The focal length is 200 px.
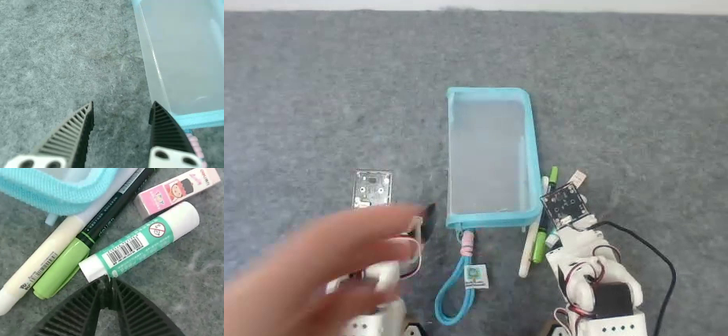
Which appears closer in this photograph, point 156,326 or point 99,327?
point 156,326

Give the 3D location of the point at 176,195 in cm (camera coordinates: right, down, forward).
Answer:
(4.3, -3.7, 13.3)

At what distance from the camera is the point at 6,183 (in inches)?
4.31

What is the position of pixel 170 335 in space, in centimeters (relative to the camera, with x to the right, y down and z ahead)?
(2.4, 3.4, 8.3)

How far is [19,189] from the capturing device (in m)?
0.111

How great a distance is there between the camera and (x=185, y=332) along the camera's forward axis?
0.140 m

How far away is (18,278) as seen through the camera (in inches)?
4.80

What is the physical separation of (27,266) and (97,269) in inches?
1.56

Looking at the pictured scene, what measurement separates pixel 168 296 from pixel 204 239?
50 mm

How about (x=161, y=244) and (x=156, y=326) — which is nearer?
(x=156, y=326)

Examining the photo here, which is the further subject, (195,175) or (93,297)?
(195,175)

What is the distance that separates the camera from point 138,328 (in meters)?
0.088

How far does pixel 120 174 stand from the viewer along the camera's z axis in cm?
13.3

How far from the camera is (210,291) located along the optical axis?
0.144 meters

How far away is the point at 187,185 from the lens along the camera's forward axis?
135mm

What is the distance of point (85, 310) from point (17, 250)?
64 millimetres

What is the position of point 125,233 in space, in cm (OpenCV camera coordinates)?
(0.9, -1.3, 14.0)

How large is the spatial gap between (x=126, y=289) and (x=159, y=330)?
0.032 meters

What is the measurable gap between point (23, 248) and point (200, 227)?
0.400 ft

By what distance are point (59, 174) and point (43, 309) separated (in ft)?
0.284

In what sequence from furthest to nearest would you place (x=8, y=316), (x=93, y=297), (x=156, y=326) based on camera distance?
1. (x=8, y=316)
2. (x=93, y=297)
3. (x=156, y=326)

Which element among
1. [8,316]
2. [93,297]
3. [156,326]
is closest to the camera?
[156,326]

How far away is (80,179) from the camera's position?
135 mm
